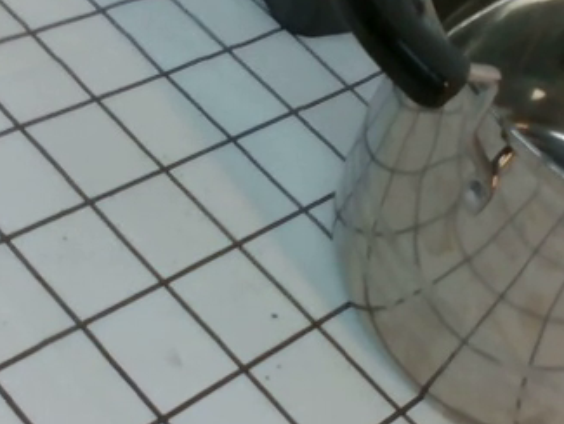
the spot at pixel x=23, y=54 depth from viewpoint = 0.481 metres
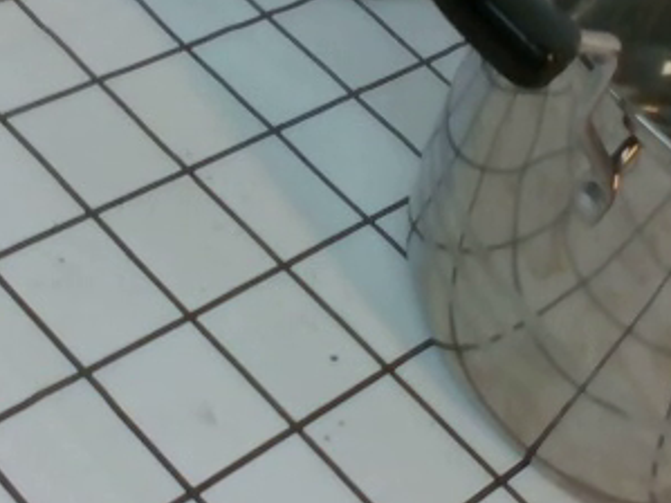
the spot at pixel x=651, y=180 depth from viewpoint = 0.327 metres
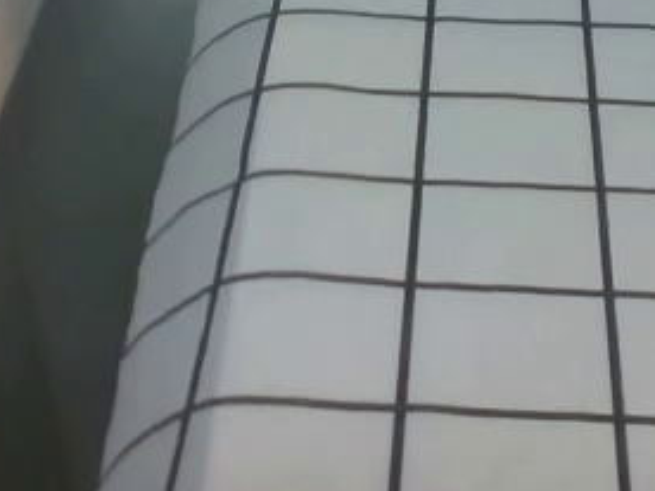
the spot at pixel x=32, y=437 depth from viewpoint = 0.764 metres
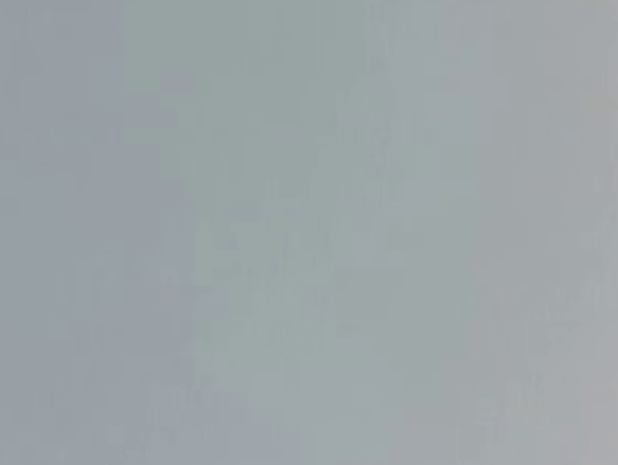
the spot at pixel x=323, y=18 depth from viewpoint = 0.367 metres
